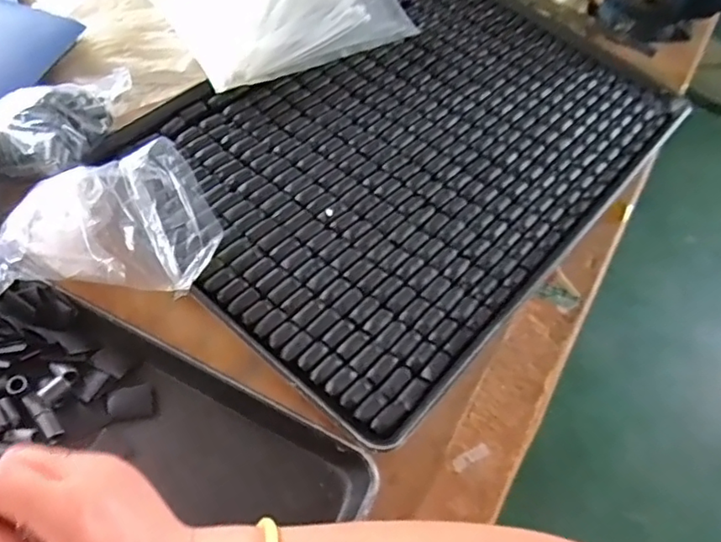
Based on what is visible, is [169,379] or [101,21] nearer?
[169,379]

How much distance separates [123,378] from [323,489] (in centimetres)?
17.1

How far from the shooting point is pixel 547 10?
2.662 ft

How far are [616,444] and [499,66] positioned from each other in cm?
100.9

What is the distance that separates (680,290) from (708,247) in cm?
20.6

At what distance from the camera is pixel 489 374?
1.652 ft

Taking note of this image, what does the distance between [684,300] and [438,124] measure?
126.1 centimetres

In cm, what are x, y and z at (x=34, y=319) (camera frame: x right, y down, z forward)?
(-25.5, 3.8, 42.5)

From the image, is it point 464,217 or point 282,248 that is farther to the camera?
point 464,217

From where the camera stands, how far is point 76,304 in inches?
17.08

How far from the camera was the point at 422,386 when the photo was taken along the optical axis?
455 mm

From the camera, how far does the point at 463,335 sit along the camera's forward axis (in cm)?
49.3

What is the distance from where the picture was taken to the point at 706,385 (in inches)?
59.56

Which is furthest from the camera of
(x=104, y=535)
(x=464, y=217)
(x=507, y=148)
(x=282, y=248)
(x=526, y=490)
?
(x=526, y=490)

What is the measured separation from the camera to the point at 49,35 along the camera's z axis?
0.58m

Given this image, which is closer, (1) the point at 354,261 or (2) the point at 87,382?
(2) the point at 87,382

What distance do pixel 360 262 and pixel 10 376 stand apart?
0.29 meters

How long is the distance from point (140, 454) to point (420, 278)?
27.2cm

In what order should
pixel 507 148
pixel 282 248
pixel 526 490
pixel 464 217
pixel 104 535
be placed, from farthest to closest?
pixel 526 490 > pixel 507 148 > pixel 464 217 > pixel 282 248 > pixel 104 535

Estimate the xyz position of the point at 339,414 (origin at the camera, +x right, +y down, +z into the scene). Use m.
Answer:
(-0.016, 0.107, 0.424)

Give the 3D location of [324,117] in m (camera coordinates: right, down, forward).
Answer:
(-0.039, -0.163, 0.613)

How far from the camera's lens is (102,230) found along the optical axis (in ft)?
1.42

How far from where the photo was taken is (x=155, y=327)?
46.9cm
